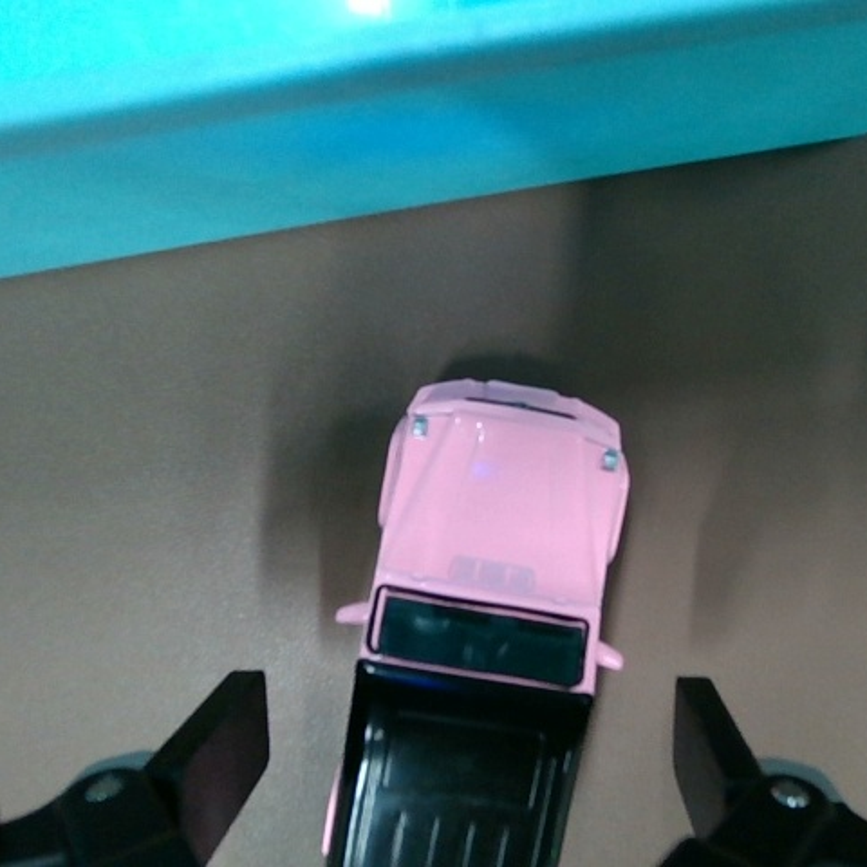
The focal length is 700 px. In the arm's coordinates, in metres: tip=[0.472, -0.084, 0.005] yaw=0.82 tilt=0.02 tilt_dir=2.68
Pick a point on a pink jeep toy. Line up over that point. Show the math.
Pink jeep toy: pixel (484, 654)
Where the gripper would land: (476, 690)
Offset right in the image ~ 0.003 m
Offset up in the image ~ 0.020 m
Image right, in the arm's axes = (cos(yaw), sin(yaw)) = (cos(0.82), sin(0.82)) = (0.682, 0.731)
Image up, in the arm's axes = (-sin(yaw), cos(yaw)) = (-0.731, 0.682)
Move = offset right * image right + offset up * image up = 0.003 * (0.682, 0.731) + 0.020 * (-0.731, 0.682) = (-0.013, 0.016) m
New position = tip + move = (0.472, -0.084) + (-0.013, 0.016) = (0.459, -0.068) m
Distance to move = sqrt((-0.013)**2 + 0.016**2) = 0.021 m
Lined up before the move (within 0.02 m)? 0.021 >= 0.02, so no
